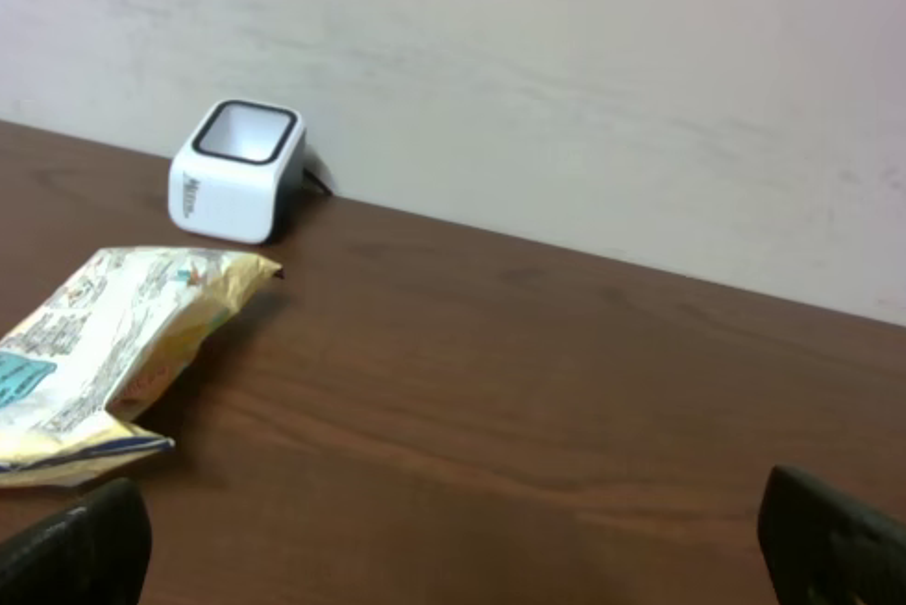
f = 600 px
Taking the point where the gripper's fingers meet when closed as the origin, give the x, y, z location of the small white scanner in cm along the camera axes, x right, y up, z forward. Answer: (-16.6, 15.1, 38.7)
